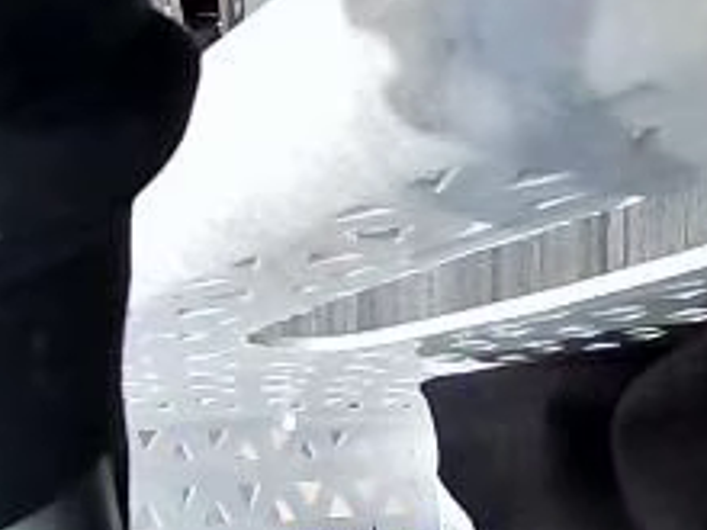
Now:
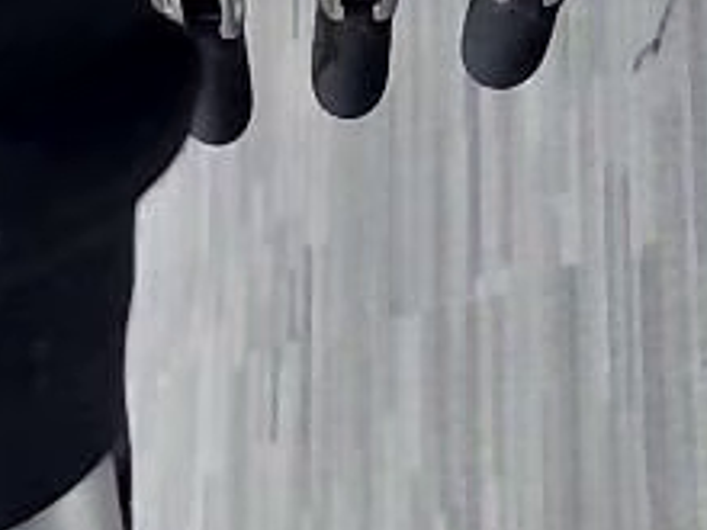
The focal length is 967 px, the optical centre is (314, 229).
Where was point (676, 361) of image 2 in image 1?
hidden
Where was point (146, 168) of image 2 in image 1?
on the gripper
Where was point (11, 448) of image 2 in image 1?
on the gripper
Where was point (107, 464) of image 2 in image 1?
on the gripper
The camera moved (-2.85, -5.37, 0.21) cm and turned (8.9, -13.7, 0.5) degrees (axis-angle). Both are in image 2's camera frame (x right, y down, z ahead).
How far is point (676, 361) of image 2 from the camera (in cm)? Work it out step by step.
Same point in image 1: hidden, so can't triangulate
Depth ≈ 86.5 cm
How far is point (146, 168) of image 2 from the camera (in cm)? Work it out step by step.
Same point in image 1: it moves with the camera, so can't triangulate
Depth ≈ 6.0 cm
